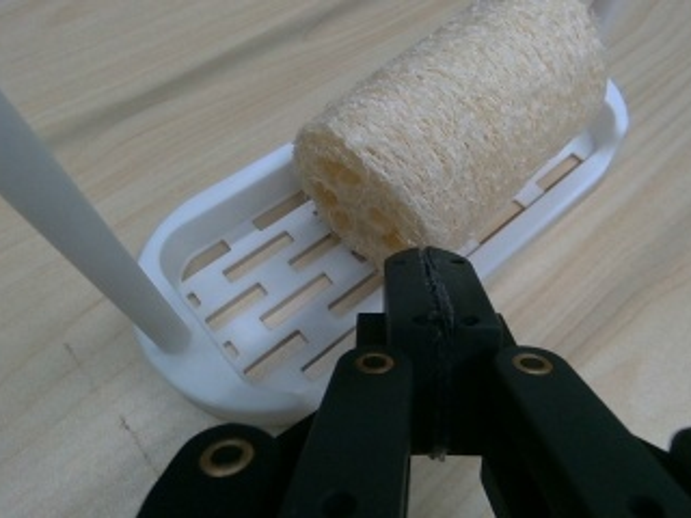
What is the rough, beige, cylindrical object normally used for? Scrubbing and washing
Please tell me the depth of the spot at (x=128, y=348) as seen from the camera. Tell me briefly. Depth: 12.6 cm.
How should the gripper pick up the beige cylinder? Grip it gently but firmly around its sides, since it is likely to give a little when squeezed, and lift it straight up.
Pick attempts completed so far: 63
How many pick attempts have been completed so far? So far, 63 pick attempts have been completed.
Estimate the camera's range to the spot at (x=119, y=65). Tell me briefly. About 17.8 cm from the camera.
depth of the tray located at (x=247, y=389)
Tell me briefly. Depth: 10.5 cm.
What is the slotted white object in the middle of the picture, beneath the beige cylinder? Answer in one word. Tray
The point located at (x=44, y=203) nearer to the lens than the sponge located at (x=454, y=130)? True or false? True
